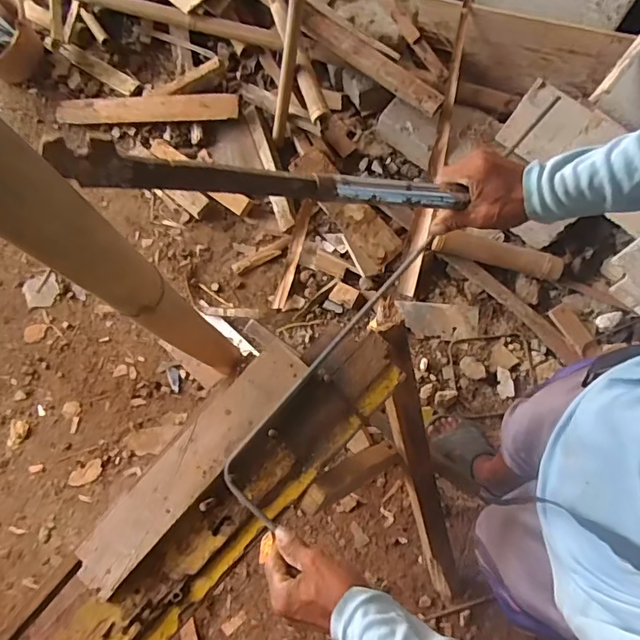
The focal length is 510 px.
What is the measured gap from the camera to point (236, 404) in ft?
1.898

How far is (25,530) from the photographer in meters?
1.337

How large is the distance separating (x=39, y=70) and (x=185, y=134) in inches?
21.72

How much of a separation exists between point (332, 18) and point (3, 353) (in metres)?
1.322

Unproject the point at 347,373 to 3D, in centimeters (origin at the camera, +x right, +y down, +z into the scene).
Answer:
(3.2, 6.3, 60.3)

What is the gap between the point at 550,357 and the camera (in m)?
1.351

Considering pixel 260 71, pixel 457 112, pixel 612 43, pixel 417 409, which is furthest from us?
pixel 260 71

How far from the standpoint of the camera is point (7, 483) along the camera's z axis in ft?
4.522

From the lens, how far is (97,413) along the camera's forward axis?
1419 mm

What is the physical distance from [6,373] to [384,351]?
1.297 meters

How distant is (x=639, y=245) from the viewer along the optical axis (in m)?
1.183

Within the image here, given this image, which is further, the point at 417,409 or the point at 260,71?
the point at 260,71

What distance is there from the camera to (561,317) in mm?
1386

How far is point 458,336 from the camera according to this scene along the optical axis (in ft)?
4.577

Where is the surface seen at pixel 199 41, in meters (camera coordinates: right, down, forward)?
(-0.370, -0.858, 1.561)

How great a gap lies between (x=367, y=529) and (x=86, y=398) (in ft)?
2.795

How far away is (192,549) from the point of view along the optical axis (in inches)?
22.33

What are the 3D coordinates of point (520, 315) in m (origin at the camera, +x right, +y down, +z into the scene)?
(0.547, -0.013, 1.382)

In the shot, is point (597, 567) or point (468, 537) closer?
point (597, 567)

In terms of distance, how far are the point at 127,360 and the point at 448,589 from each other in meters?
1.040

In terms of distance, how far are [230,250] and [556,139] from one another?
91.7 cm

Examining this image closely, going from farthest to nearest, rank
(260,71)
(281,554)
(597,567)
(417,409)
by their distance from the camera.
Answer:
(260,71)
(417,409)
(281,554)
(597,567)

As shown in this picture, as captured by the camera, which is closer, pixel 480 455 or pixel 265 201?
pixel 480 455
